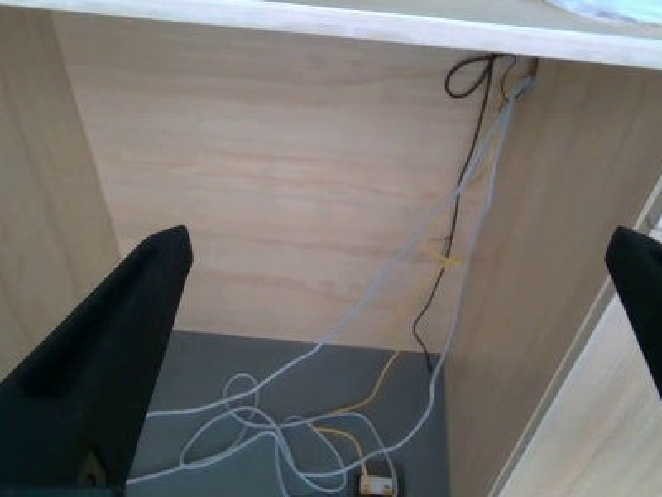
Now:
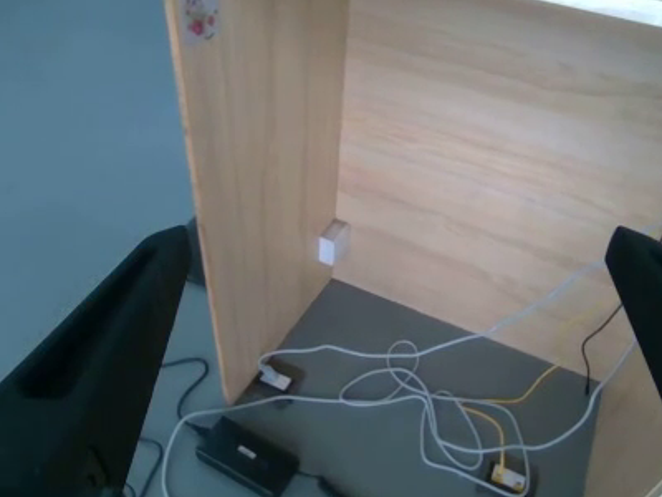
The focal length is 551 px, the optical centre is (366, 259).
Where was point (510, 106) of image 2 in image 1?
[273, 111]
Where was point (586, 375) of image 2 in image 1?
[424, 353]
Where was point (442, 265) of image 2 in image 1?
[258, 286]
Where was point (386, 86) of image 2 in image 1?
[131, 113]
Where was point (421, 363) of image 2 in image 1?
[262, 395]
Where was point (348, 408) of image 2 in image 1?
[192, 471]
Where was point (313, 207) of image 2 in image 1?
[86, 264]
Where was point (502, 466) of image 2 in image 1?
[367, 475]
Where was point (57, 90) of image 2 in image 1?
out of view
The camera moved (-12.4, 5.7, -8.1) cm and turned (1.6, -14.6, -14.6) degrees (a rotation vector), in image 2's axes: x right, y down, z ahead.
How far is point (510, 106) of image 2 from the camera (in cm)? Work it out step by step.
In image 1: (273, 111)
Lens distortion: small
With the camera's turn undone = (273, 111) rotated by (-1.6, 14.6, 14.6) degrees = (451, 127)
Disparity in x = 451 - 510 = -59 px
Pixels from centre = 451 - 366 = 85 px
Depth = (focal length * move right - pixels from centre * move ahead) / disparity = (551 * (-12.4) - 85 * (-8.1)) / (-59) = (-6832.4 - (-688.5)) / (-59) = -6143.9 / (-59) = 104.1 cm
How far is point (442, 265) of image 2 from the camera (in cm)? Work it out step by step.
In image 1: (258, 286)
Lens distortion: small
With the camera's turn undone = (258, 286) rotated by (-1.6, 14.6, 14.6) degrees = (393, 291)
Disparity in x = 393 - 442 = -49 px
Pixels from centre = 393 - 366 = 27 px
Depth = (focal length * move right - pixels from centre * move ahead) / disparity = (551 * (-12.4) - 27 * (-8.1)) / (-49) = (-6832.4 - (-218.7)) / (-49) = -6613.7 / (-49) = 135.0 cm
